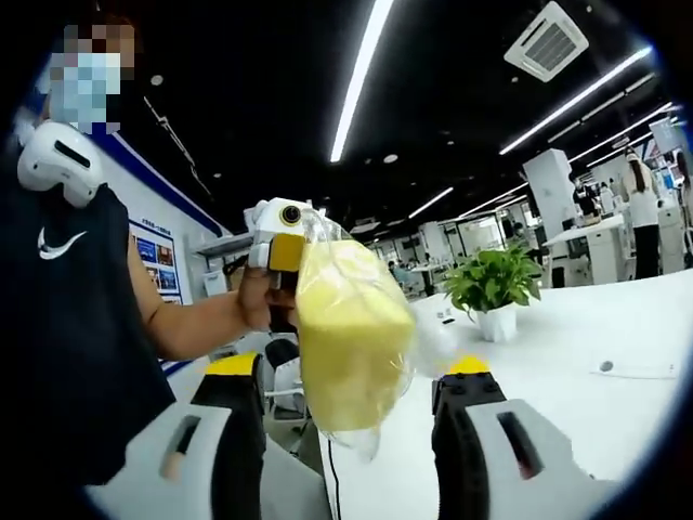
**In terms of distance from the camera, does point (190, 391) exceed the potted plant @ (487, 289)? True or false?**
true

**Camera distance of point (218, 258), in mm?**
That's 2848 mm.

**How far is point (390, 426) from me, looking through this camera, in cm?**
Approximately 41.3 cm.

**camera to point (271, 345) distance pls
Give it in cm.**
Its depth is about 146.6 cm.

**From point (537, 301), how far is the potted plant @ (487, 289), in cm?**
Best guess: 52.3 cm.

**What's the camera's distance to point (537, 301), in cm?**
75.8 cm or so.

